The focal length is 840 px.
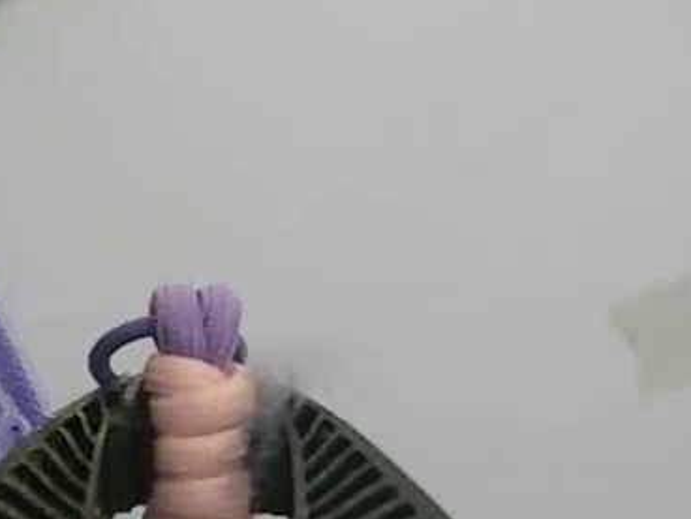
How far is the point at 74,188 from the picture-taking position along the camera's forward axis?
0.56m

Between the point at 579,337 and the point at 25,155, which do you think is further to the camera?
the point at 25,155

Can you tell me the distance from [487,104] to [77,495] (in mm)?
441

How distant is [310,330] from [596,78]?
22.2 cm

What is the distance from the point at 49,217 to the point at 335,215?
0.651ft

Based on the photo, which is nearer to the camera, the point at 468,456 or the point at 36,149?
the point at 468,456

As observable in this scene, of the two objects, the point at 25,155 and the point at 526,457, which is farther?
the point at 25,155

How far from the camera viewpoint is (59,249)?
0.56 meters

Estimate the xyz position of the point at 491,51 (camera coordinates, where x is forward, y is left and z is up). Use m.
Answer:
(0.509, -0.086, 0.123)

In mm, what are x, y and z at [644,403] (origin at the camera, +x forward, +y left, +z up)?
(491, -165, -79)

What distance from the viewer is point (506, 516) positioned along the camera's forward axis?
0.50 m

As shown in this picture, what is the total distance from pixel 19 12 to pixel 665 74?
0.42 metres

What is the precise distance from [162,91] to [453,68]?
188mm

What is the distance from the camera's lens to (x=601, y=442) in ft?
1.62

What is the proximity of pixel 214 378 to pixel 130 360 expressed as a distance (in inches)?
17.80

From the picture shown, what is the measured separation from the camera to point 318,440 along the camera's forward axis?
112mm

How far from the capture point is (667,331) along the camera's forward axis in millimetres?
489

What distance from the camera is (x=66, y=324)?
1.830ft

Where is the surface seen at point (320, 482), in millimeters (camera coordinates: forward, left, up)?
(103, 3, -27)

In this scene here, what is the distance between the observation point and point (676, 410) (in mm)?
488

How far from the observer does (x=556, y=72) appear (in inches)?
19.77
